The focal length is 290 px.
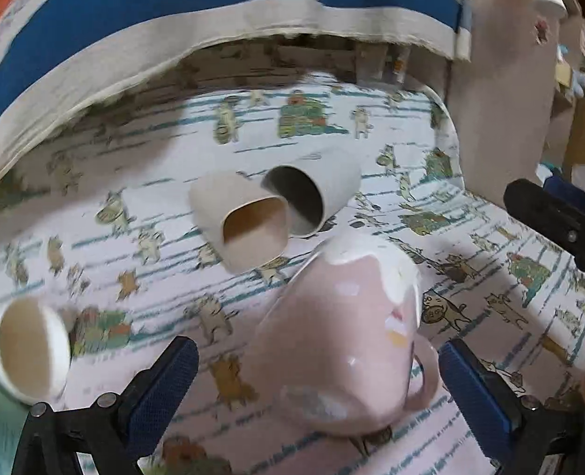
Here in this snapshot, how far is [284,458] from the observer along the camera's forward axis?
12.8cm

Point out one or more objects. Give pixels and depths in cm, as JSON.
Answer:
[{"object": "pink mug", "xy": [341, 341], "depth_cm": 11.2}]

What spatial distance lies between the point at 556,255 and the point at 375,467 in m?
0.393

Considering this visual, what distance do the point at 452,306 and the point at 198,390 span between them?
217mm

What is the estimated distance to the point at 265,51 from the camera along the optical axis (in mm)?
428

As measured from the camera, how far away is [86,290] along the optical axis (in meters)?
0.246

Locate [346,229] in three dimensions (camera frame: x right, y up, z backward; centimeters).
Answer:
(6.2, 0.9, -33.1)

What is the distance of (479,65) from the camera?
35.5 centimetres

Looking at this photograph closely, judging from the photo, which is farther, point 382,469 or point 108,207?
point 108,207

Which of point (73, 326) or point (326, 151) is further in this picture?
point (326, 151)

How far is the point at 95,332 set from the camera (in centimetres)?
20.1

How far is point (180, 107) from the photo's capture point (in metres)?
0.278

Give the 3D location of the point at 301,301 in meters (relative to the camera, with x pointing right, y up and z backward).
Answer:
(0.004, -0.029, -0.130)

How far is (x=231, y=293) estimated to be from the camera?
24.7 cm

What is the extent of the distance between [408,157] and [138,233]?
0.428 m

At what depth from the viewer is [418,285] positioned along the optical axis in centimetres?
15.3

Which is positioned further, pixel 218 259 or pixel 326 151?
pixel 326 151

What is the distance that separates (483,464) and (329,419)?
0.111 meters
